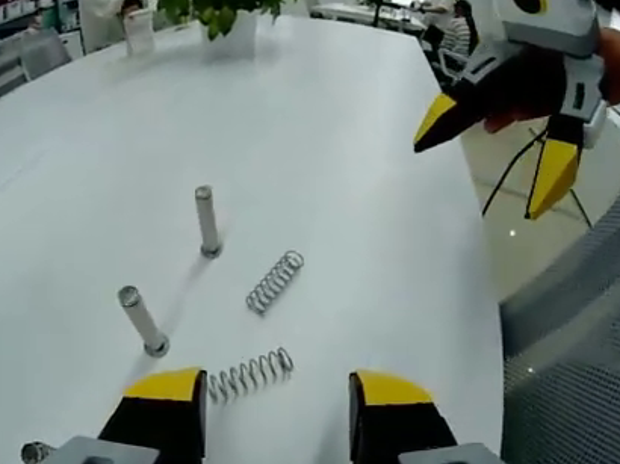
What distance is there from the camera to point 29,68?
1.402 m

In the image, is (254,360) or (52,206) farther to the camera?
(52,206)

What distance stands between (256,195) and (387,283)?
144 millimetres

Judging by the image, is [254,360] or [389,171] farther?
[389,171]

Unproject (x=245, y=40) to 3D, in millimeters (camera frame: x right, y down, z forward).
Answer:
(-149, -471, 671)

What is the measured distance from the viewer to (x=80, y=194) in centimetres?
27.3

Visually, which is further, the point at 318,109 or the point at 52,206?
the point at 318,109

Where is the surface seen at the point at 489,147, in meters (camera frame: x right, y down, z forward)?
(1.576, -0.723, 2.411)

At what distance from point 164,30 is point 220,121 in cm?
115.6

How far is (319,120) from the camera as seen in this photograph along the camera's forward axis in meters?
0.435

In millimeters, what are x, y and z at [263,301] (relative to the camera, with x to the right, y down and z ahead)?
(-31, 47, 210)

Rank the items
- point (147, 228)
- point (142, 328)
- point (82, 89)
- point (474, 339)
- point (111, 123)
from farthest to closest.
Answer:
point (82, 89) → point (111, 123) → point (147, 228) → point (474, 339) → point (142, 328)

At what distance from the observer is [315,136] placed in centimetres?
39.3

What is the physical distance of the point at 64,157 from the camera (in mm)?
322

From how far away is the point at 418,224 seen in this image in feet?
0.949

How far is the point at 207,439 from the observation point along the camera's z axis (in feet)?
0.462

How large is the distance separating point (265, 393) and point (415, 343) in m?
0.103

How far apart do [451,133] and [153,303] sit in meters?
0.242

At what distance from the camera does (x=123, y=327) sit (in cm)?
18.1

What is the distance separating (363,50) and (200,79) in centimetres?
58.9

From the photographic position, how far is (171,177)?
30.5cm

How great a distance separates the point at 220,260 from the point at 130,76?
1.996 ft

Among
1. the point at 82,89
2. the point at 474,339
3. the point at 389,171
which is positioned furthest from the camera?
the point at 82,89
